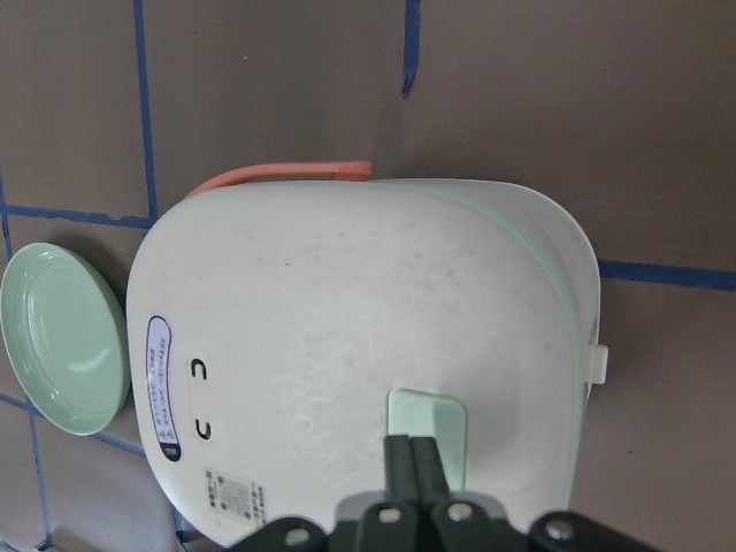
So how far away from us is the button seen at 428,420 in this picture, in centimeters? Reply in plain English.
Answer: Relative to the camera, the button seen at 428,420 sits at a depth of 16.3 cm.
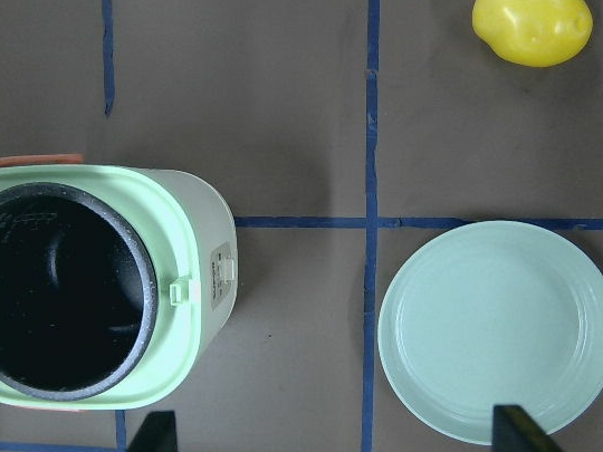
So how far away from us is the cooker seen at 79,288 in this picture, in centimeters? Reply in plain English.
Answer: Relative to the camera, the cooker seen at 79,288 sits at a depth of 43.4 cm.
